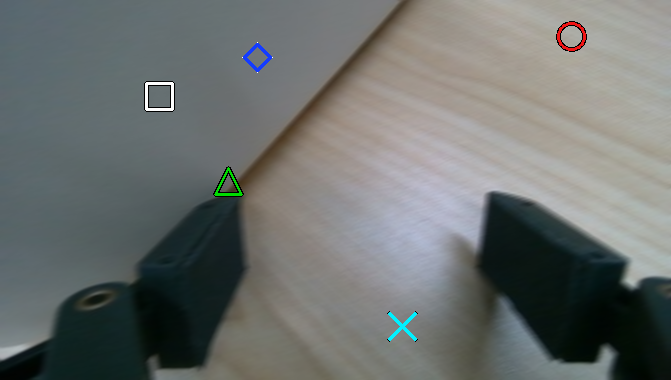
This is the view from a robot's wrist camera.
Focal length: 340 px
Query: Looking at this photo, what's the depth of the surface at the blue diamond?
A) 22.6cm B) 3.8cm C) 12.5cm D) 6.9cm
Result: C
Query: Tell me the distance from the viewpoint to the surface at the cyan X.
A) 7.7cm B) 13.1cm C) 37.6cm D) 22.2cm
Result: B
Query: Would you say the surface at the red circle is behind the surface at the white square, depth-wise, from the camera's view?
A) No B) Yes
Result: B
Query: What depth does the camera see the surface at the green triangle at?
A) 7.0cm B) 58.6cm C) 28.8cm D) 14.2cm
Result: D
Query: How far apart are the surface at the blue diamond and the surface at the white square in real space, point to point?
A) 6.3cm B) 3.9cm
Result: B
